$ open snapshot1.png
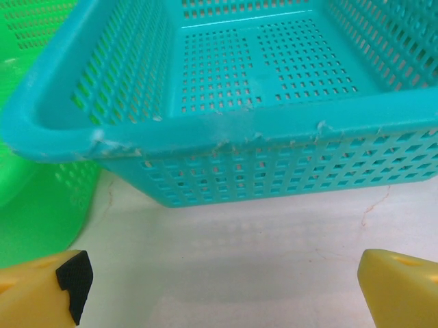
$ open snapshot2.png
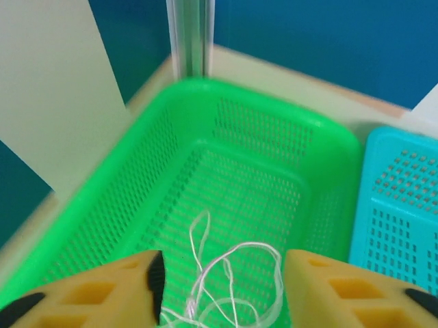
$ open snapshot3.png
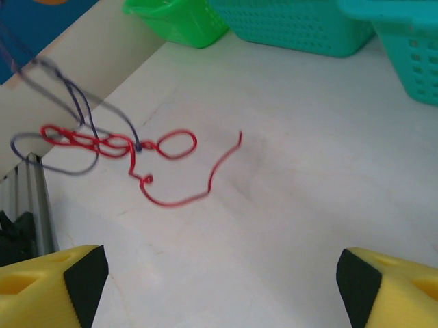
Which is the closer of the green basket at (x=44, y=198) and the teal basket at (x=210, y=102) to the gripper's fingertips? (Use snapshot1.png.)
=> green basket
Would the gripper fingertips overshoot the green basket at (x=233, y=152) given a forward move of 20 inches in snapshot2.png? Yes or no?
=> Yes
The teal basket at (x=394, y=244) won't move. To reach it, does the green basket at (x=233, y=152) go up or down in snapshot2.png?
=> down
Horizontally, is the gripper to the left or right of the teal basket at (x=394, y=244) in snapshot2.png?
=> left
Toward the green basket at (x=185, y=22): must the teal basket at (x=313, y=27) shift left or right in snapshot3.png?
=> left
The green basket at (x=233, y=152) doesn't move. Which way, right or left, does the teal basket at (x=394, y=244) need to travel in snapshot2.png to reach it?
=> left
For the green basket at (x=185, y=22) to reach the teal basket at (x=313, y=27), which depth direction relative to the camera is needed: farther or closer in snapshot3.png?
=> closer
